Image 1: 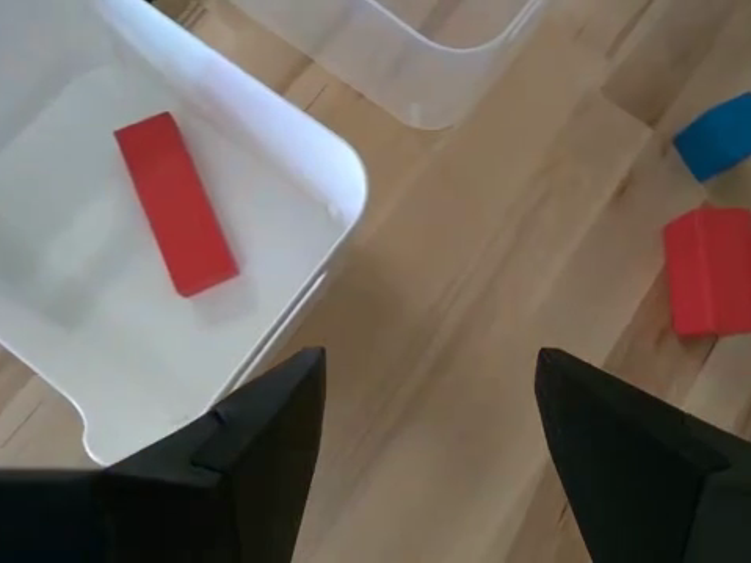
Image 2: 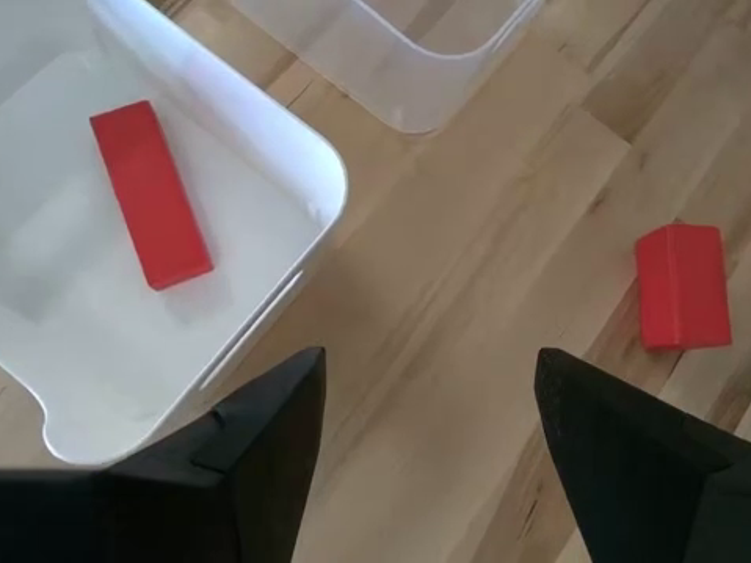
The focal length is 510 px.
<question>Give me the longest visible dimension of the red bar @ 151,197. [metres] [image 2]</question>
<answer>0.093</answer>
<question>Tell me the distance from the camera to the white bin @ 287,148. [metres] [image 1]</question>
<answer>0.224</answer>
